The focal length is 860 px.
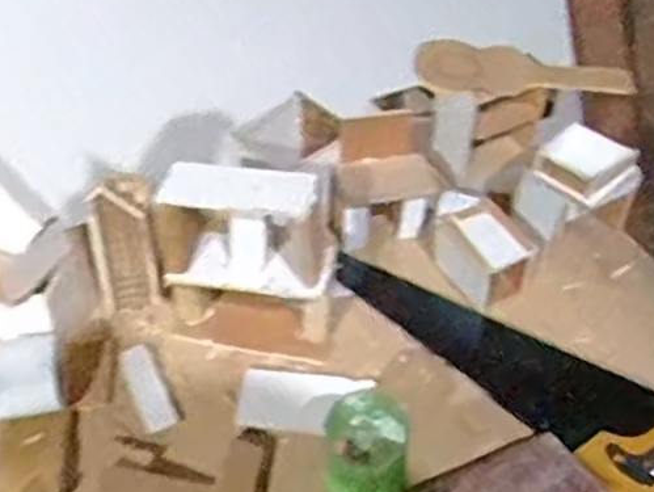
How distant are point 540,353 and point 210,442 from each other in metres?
0.281

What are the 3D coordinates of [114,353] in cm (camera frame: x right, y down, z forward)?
(-17.1, 8.7, 70.2)

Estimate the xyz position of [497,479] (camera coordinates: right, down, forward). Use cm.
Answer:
(11.7, 16.0, 58.4)

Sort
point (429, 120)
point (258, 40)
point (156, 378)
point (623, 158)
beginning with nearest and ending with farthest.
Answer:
point (156, 378)
point (623, 158)
point (429, 120)
point (258, 40)

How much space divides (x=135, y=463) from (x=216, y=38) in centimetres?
95.0

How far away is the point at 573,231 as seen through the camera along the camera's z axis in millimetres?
792

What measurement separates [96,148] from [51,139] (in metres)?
0.058

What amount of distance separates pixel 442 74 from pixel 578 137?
0.135 meters

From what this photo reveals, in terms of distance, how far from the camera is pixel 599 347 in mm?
701

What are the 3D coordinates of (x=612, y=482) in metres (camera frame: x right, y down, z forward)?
(0.202, 0.167, 0.598)

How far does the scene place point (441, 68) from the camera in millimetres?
786

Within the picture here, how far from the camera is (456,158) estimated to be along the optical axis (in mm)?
849

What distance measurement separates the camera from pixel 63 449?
0.635 meters

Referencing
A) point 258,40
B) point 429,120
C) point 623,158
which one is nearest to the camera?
point 623,158

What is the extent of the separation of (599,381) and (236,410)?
0.293 m

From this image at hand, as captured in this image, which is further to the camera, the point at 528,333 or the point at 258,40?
the point at 258,40

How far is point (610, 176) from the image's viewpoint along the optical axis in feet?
2.428

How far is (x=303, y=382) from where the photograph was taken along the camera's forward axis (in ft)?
2.242

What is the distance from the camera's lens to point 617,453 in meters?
0.610

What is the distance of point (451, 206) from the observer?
74.3 centimetres

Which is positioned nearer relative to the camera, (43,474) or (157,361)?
(43,474)

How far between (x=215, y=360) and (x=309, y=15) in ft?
3.033

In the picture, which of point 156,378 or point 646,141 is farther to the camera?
point 646,141
